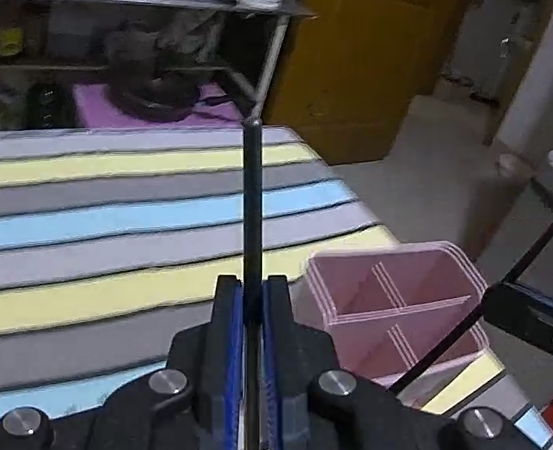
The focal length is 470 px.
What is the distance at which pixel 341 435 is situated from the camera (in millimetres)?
77

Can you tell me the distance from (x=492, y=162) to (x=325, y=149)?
1.426 m

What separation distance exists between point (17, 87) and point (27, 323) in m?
1.390

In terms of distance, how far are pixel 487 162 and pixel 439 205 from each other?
88.9cm

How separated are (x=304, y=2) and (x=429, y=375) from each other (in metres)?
1.453

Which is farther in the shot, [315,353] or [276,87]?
[276,87]

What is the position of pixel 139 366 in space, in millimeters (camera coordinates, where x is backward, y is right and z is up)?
(-378, -115, -123)

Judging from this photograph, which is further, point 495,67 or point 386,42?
point 495,67

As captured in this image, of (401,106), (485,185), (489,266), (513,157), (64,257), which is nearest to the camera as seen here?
(64,257)

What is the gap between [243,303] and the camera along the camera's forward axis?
0.379 ft

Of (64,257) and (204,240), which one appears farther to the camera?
(204,240)

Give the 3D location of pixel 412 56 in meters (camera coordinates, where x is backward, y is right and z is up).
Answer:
(-1.973, 0.625, 0.748)

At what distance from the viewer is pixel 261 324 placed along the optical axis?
4.54 inches

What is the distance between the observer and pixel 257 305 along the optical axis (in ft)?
0.389

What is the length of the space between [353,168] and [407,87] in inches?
18.41

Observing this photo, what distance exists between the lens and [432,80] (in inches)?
129.88

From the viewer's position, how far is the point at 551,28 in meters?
2.425

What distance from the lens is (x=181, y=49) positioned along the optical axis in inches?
62.77

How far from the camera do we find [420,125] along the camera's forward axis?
2.911 metres

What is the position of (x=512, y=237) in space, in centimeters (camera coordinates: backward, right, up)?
(-123.4, 67.5, -5.1)

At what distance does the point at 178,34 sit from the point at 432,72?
2303 mm

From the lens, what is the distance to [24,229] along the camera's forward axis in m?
0.445

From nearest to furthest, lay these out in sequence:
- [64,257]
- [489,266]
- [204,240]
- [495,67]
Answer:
1. [64,257]
2. [204,240]
3. [489,266]
4. [495,67]
